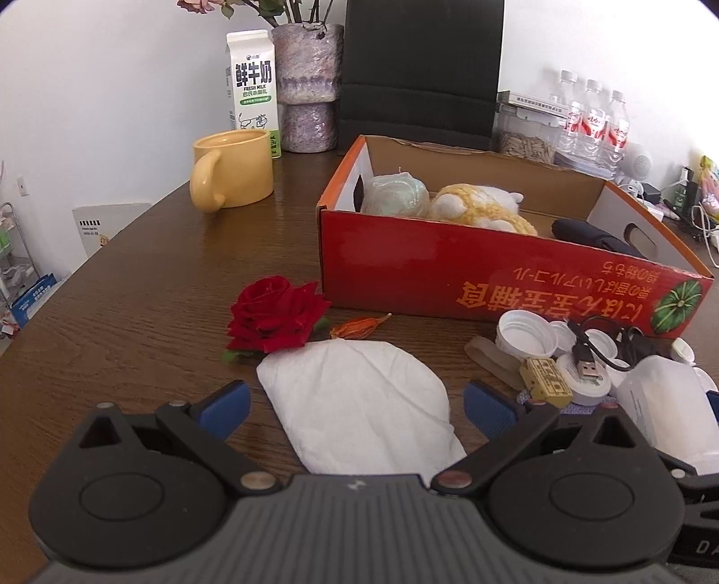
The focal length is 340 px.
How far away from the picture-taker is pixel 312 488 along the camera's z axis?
0.057m

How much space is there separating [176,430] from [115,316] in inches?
7.67

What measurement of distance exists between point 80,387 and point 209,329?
0.103 metres

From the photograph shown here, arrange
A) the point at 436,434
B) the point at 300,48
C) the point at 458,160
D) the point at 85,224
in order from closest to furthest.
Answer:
the point at 436,434 → the point at 458,160 → the point at 300,48 → the point at 85,224

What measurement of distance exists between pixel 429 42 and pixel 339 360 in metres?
0.503

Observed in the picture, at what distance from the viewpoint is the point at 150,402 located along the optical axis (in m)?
0.157

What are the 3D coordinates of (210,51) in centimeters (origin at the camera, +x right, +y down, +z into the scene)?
(-31.2, -52.7, 51.7)

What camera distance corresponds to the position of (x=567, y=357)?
7.00 inches

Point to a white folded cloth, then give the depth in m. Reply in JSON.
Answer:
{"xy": [359, 395], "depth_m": 0.155}

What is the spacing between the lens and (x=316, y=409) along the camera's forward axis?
15.0cm

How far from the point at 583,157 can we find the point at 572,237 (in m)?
0.373

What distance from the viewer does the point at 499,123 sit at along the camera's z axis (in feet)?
1.572

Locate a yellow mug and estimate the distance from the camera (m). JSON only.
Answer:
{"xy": [231, 168], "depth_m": 0.326}

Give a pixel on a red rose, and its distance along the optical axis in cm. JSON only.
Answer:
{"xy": [276, 314], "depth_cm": 17.5}

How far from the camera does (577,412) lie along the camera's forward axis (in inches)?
6.03

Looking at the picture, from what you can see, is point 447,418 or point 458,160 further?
point 458,160

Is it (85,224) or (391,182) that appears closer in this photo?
(391,182)

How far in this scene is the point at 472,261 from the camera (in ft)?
0.604

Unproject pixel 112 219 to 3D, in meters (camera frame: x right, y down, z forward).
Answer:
(-0.759, -0.251, 0.817)

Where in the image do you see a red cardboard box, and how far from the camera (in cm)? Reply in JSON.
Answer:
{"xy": [449, 274], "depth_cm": 19.2}

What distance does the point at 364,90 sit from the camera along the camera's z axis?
0.469 metres
